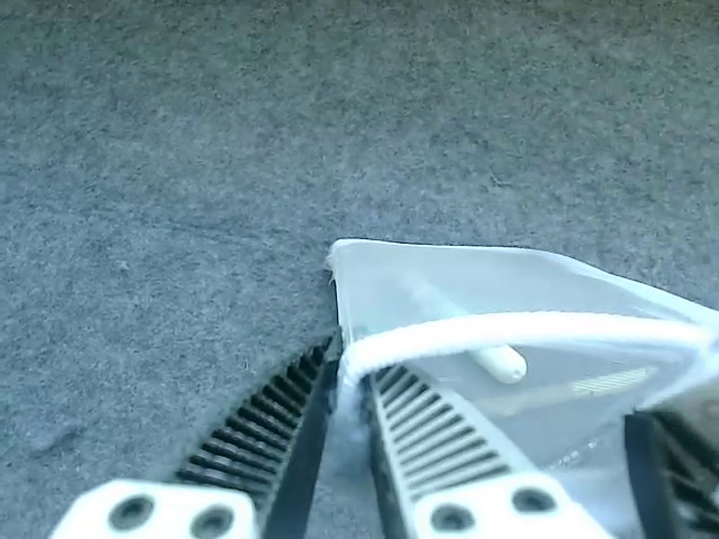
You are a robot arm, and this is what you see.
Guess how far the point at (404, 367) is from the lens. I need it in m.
0.119
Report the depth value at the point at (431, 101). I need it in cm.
35.0
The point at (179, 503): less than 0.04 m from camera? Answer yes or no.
No
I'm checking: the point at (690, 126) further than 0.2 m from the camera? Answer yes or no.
Yes
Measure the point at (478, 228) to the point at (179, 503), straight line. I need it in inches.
10.8
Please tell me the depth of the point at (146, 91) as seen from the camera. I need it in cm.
36.0
